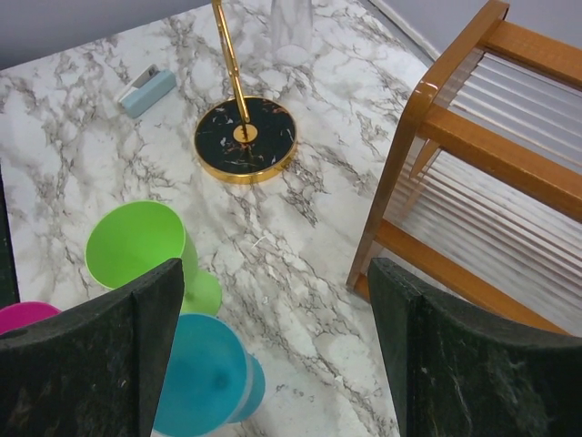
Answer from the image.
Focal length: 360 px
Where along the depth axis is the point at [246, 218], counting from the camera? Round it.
49cm
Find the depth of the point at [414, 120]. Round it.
18cm
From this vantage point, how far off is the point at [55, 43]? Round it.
69cm
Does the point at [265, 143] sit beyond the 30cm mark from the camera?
yes
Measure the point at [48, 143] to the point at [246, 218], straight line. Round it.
36cm
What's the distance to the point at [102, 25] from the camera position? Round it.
70cm
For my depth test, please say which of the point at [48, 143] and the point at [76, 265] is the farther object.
the point at [48, 143]
